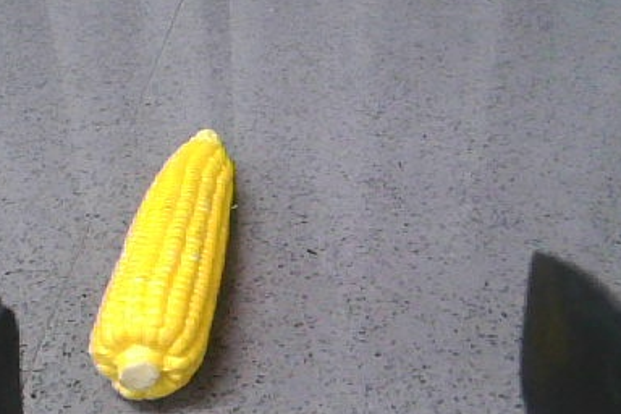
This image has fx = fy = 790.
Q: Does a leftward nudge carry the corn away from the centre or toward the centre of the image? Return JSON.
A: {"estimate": "away from the centre"}
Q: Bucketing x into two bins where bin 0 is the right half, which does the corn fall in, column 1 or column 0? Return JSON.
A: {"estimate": "column 1"}
